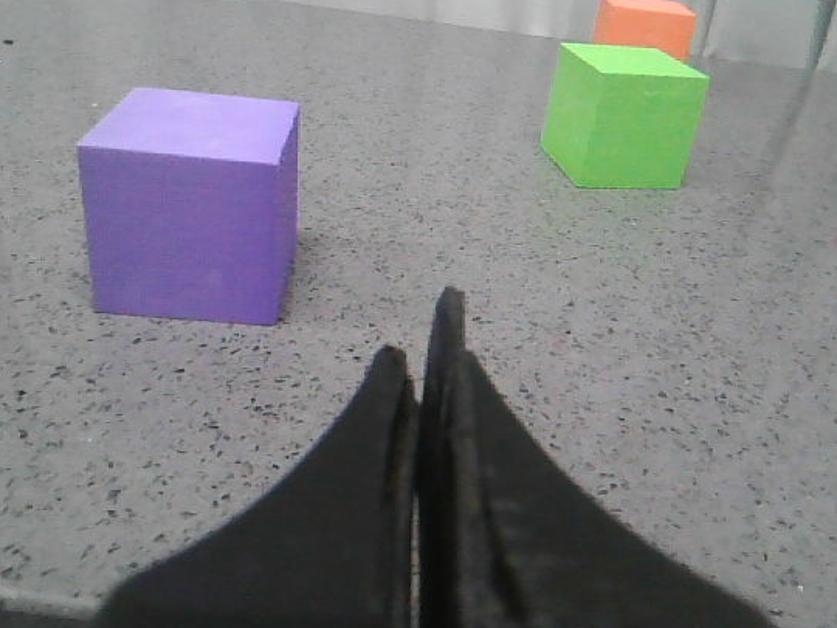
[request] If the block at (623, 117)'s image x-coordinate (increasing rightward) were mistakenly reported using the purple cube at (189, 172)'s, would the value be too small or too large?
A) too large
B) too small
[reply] B)
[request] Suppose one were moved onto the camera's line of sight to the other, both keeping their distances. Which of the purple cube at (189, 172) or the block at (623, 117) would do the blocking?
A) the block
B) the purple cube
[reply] B)
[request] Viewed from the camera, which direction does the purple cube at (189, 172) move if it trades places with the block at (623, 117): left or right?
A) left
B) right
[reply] B)
